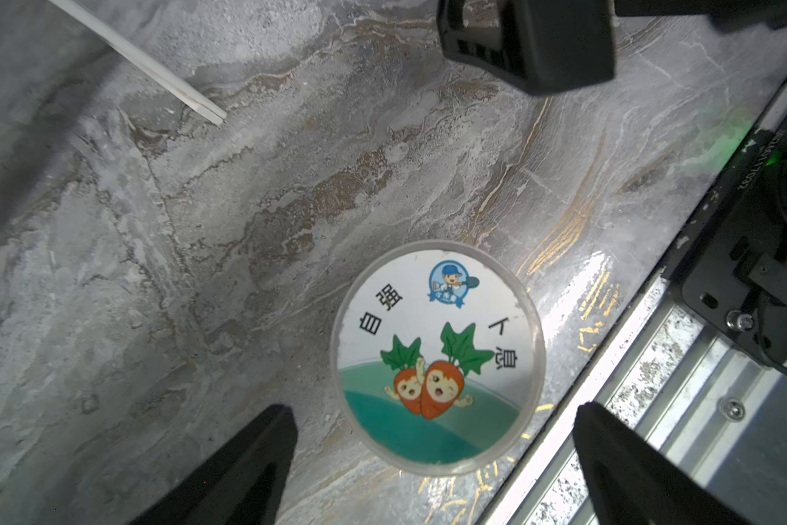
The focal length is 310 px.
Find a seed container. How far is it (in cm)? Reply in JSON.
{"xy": [437, 357], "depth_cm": 11.7}
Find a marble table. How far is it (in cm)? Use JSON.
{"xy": [191, 229], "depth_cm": 21.7}
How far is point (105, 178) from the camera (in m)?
0.224
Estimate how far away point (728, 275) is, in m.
0.183
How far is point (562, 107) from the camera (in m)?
0.206
